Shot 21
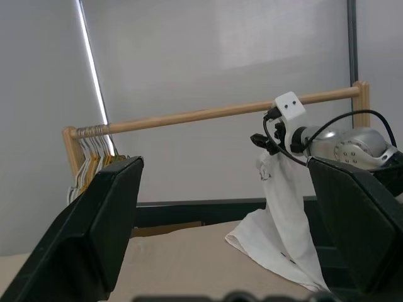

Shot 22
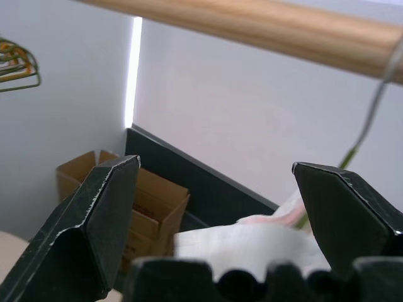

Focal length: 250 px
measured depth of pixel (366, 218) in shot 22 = 0.06m.
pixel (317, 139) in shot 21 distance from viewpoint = 0.37m.
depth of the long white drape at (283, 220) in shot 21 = 0.51m.
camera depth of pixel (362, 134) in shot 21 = 0.32m.
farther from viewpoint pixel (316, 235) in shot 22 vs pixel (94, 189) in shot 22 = Pixel (316, 235) in shot 22.
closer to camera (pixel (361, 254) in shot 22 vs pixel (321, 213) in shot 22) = Pixel (361, 254) in shot 22.
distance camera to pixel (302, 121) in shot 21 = 0.41m.
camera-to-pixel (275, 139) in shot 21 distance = 0.48m.
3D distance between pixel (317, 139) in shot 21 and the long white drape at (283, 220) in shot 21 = 0.21m.
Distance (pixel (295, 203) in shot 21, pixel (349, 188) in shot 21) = 0.46m.
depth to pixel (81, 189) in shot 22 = 0.07m.
